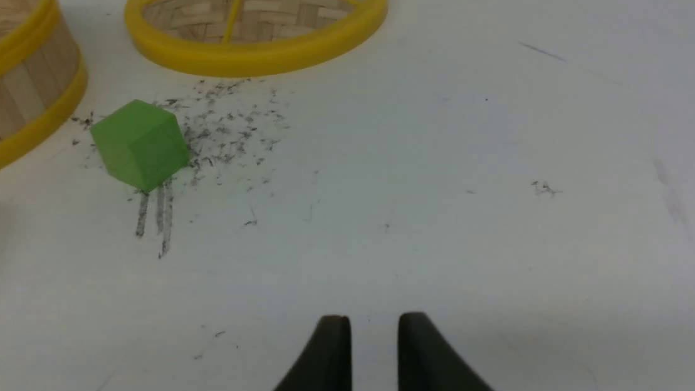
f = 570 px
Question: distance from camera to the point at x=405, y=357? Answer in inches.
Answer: 4.0

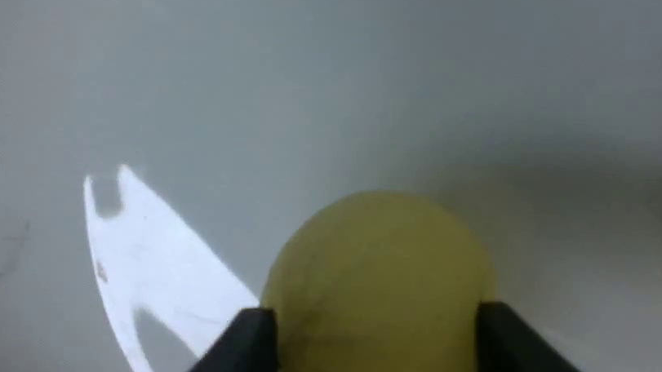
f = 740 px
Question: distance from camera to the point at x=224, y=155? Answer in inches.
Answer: 7.1

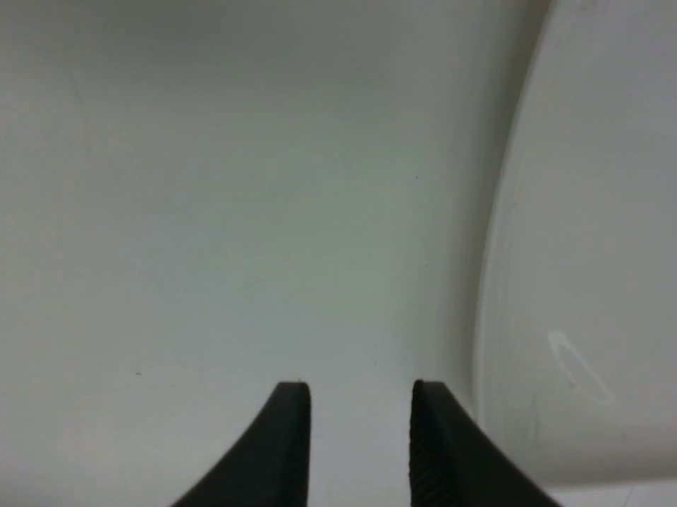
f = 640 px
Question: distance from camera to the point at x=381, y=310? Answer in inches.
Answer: 9.0

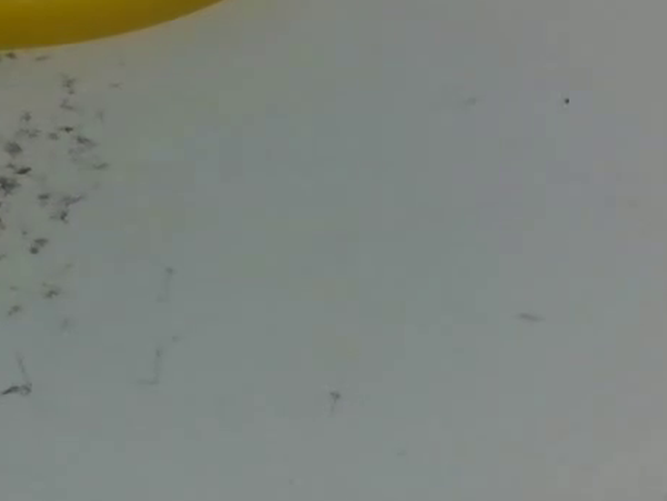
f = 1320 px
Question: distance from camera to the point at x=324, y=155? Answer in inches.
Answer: 14.6

